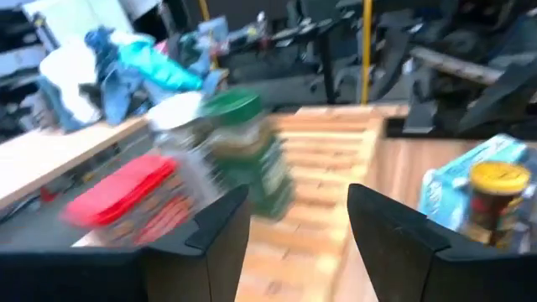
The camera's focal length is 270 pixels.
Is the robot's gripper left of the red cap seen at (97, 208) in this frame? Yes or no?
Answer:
no
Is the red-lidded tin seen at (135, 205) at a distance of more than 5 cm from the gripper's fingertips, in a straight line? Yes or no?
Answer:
yes
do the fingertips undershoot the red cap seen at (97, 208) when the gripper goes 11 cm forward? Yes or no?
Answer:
no
